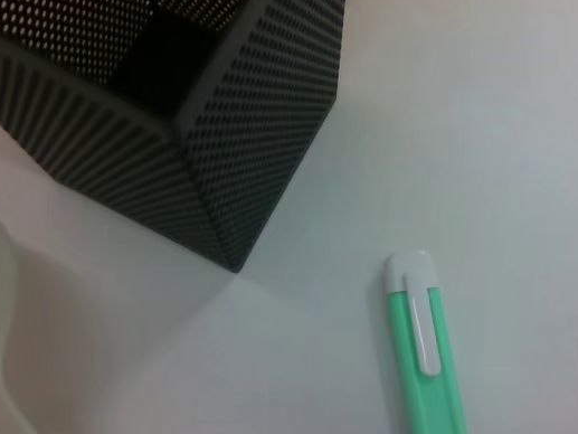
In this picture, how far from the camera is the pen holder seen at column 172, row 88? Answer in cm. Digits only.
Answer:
22.7
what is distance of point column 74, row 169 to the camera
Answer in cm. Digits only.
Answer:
18.6
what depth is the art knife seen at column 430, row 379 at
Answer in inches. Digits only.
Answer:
7.6
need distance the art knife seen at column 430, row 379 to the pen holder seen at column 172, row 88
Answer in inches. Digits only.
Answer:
4.9
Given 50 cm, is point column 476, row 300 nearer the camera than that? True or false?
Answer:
True.
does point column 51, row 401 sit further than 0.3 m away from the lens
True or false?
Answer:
False.
